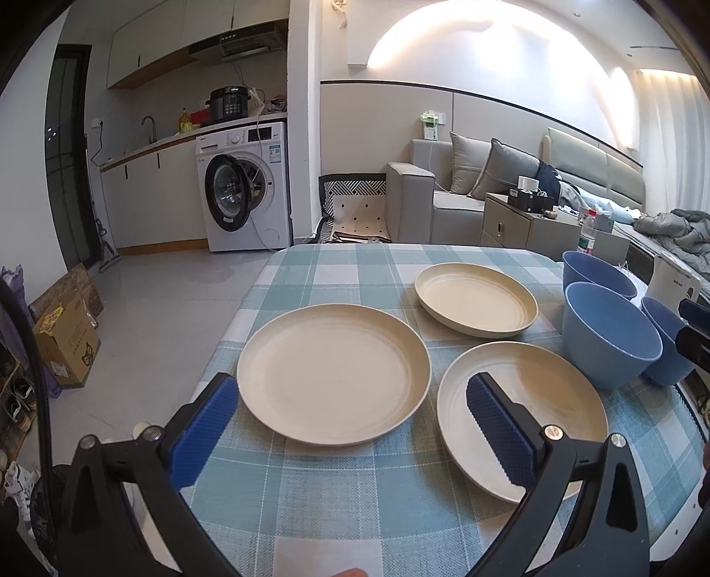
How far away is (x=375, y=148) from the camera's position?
6.214 ft

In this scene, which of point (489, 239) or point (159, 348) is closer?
point (159, 348)

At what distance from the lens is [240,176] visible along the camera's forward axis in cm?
125.9

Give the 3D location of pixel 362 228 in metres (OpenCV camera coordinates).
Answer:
(0.073, -0.525, 2.122)

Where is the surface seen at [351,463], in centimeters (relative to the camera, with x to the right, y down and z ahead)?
(-0.2, 14.0, 19.6)

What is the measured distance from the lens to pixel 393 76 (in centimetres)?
159.3

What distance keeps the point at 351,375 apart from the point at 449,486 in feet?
0.505

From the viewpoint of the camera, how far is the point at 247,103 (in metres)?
1.417

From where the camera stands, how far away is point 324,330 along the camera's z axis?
1.113 ft

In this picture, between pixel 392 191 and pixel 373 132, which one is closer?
pixel 392 191

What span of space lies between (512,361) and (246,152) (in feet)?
5.498

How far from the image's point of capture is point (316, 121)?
1.617 m

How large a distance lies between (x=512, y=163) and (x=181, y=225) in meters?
2.375

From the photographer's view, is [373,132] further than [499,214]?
Yes

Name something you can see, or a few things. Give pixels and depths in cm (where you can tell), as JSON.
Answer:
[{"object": "cardboard box", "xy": [67, 342]}, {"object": "sofa", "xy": [444, 200], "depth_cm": 152.7}, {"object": "tablecloth", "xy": [337, 502], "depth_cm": 16.5}, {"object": "white kettle", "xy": [675, 280]}, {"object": "washing machine", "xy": [244, 200], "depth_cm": 133.4}]

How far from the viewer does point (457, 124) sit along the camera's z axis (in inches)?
68.63

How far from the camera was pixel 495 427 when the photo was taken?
8.1cm

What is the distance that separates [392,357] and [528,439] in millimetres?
242
